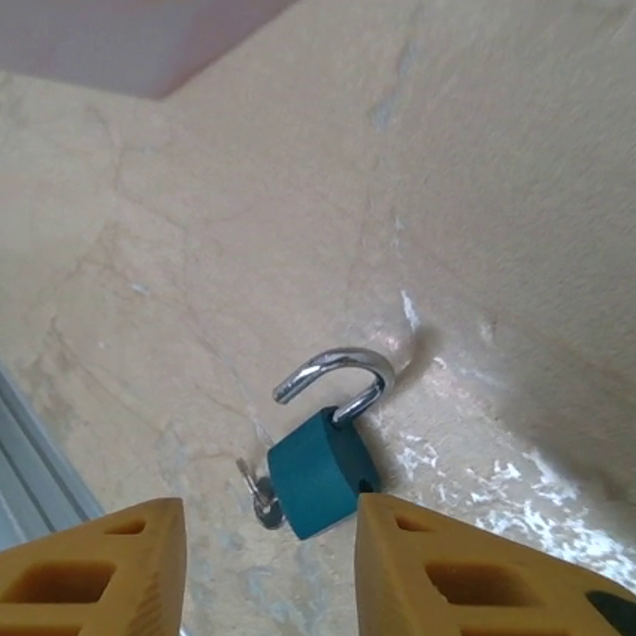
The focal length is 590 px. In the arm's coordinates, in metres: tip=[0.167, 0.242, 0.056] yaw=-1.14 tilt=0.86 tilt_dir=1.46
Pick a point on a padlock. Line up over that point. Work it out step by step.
Padlock: at (321, 474)
Where the gripper would land: (429, 456)
Gap right in the picture ≈ -0.020 m
Gap up in the picture ≈ -0.006 m
Picture right, in the arm's axes = (cos(yaw), sin(yaw)) = (cos(-1.14), sin(-1.14)) = (0.418, -0.909)
Picture up, in the arm's axes = (-sin(yaw), cos(yaw)) = (0.909, 0.418)
Move = gap right * picture right + gap up * picture up = -0.020 * (0.418, -0.909) + (-0.006) * (0.909, 0.418) = (-0.014, 0.016) m
Target = tip + move = (0.167, 0.242) + (-0.014, 0.016) = (0.153, 0.258) m
Length of the move = sqrt((-0.014)^2 + 0.016^2) = 0.021 m
Lined up to begin with (within 0.02 m)? 0.021 >= 0.02, so no
